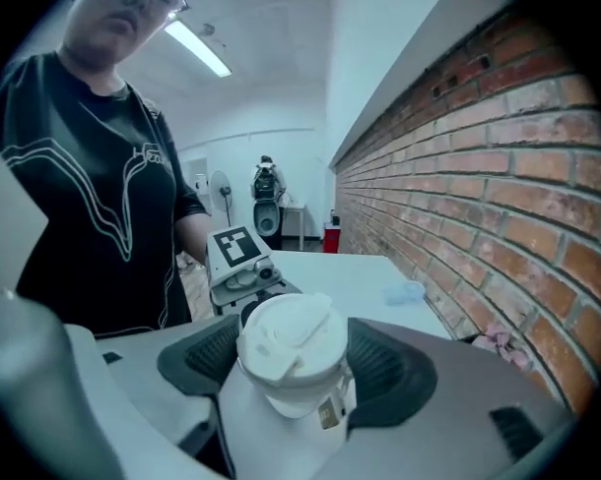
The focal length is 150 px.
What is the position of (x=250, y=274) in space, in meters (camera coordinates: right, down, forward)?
(-0.068, 0.048, 0.194)

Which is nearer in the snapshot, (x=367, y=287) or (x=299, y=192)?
(x=367, y=287)

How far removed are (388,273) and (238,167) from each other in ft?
9.887

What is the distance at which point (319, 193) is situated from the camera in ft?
8.723

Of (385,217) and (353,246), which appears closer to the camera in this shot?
(385,217)

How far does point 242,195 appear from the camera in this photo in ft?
9.121

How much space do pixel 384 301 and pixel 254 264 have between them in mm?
377

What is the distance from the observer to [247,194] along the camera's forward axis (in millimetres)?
2766

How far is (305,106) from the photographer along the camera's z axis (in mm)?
2134

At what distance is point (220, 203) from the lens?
2502 mm

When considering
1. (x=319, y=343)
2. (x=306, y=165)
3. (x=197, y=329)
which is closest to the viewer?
(x=197, y=329)

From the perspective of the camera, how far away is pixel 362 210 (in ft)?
3.514

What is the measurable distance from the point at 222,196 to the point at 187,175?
49.55 inches

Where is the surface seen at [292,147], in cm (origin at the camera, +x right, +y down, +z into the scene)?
(-13.9, -167.7, 241.4)

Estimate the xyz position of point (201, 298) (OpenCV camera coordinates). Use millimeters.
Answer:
(-1099, 654, 1392)

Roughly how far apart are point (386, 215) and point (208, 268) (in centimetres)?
75.6

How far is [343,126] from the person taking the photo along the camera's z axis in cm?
94.7

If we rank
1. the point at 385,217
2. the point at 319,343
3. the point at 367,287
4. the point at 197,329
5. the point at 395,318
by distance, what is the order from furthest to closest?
the point at 385,217 → the point at 367,287 → the point at 395,318 → the point at 319,343 → the point at 197,329

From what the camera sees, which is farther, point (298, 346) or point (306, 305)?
point (306, 305)

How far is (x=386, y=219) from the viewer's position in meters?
0.676

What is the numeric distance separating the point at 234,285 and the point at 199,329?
0.128 meters

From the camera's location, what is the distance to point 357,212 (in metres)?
1.198

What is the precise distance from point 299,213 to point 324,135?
4.960 feet
